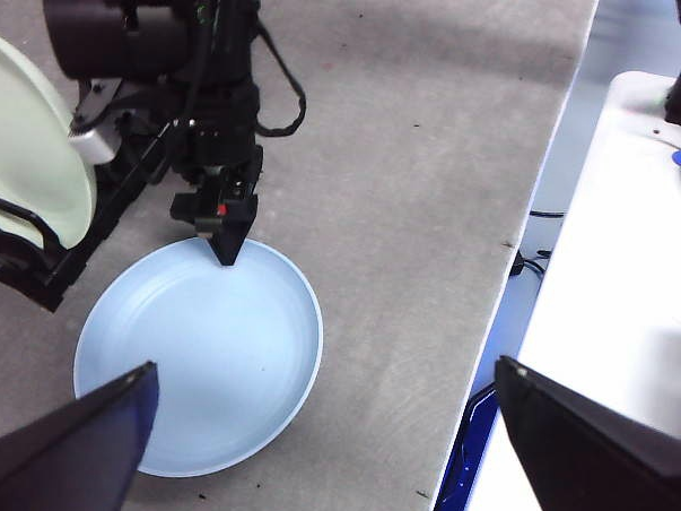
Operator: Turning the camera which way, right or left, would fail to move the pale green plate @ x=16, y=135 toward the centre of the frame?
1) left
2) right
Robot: 2) right
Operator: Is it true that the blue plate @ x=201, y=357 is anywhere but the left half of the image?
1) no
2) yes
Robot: 1) no
